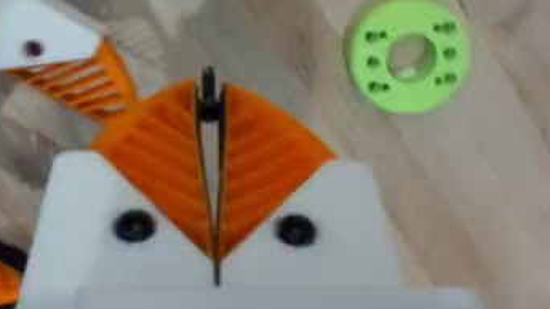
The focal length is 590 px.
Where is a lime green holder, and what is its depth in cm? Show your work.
Pixel: (411, 90)
Edge pixels: (344, 55), (469, 55)
Apparent span = 469 - 344 = 125 px
Actual span ≈ 9.3 cm
Distance from the camera = focal length × actual span / apparent span = 590 × 9.3 / 125 = 43.9 cm
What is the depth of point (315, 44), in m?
0.454
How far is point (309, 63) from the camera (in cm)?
45.7
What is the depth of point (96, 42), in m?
0.274
